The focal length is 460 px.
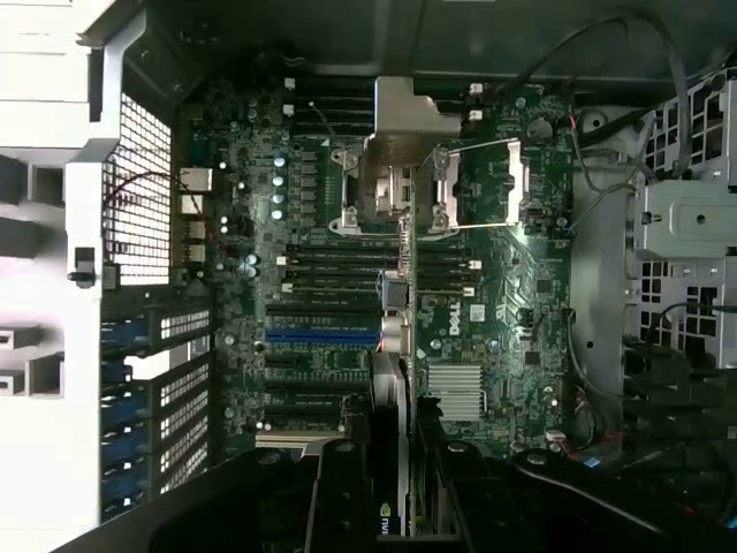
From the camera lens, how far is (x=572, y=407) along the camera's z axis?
0.361 meters

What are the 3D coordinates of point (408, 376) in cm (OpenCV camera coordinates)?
(1.3, 3.1, 14.7)

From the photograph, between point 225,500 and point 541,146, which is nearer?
point 225,500

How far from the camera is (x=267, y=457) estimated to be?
0.102 m

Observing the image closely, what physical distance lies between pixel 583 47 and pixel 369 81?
0.155 metres

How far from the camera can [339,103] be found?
1.172 feet

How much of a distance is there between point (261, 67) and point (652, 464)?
0.398 metres

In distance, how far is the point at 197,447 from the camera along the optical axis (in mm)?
328

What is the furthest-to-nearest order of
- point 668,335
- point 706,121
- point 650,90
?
1. point 650,90
2. point 668,335
3. point 706,121

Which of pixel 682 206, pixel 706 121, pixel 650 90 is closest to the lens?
pixel 682 206

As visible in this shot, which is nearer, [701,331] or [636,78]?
[701,331]

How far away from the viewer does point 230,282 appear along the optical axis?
1.184 feet

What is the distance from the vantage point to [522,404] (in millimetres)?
362

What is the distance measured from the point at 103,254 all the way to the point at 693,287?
1.213 feet

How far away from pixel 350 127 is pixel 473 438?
0.872ft

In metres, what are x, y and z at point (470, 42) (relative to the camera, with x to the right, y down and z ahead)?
(0.070, -0.164, 0.306)

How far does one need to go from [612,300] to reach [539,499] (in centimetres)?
32.9

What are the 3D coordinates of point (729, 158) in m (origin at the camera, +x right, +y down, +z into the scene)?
(0.230, -0.079, 0.285)

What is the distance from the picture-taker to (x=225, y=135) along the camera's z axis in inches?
14.16

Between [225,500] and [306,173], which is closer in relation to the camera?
[225,500]

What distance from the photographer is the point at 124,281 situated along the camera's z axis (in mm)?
262

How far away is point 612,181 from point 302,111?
0.857 feet

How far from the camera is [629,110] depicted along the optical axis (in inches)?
14.92
